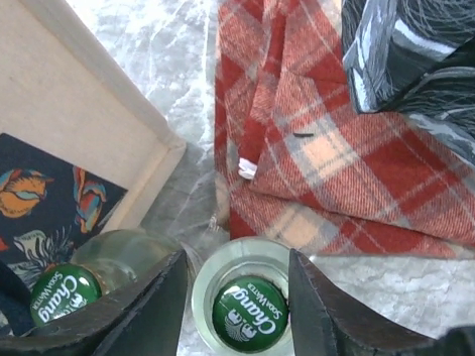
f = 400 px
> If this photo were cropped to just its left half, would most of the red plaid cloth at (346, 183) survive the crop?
No
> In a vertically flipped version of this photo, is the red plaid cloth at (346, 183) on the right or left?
Right
